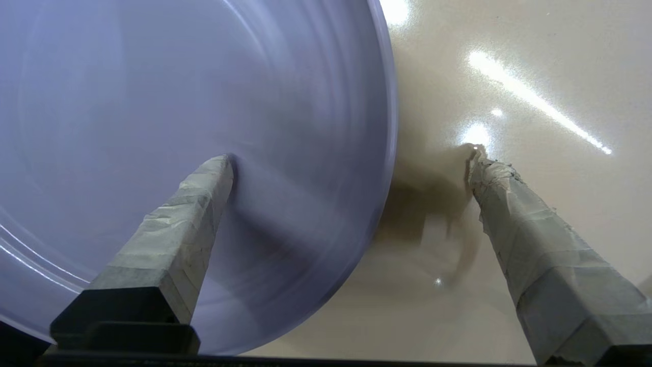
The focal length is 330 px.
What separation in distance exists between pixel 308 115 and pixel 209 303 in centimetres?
9.0

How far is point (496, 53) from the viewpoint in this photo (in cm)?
11.5

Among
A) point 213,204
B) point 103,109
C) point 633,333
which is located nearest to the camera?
point 633,333

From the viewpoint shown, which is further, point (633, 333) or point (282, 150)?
point (282, 150)

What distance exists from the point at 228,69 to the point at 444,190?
0.096 meters

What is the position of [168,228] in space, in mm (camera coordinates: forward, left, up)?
(89, 43, -12)

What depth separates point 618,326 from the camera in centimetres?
6.3

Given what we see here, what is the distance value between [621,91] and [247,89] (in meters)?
0.134

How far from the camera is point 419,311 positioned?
0.522ft

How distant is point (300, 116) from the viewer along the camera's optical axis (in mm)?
118

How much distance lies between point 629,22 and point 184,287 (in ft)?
0.530

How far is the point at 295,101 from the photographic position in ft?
0.381

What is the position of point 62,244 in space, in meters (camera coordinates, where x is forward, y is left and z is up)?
(0.142, 0.115, -0.026)

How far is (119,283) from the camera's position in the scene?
7.4 centimetres

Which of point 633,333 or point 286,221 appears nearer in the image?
point 633,333

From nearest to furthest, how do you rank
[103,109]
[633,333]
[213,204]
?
[633,333]
[213,204]
[103,109]

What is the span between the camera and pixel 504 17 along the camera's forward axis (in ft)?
0.365

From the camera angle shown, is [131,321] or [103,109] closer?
[131,321]

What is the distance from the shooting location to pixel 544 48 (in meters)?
0.114

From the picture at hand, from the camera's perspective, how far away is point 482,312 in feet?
0.514

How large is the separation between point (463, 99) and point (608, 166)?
6.4 centimetres

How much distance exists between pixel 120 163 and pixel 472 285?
0.161 metres

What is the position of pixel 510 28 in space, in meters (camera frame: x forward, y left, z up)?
(0.112, -0.063, 0.054)
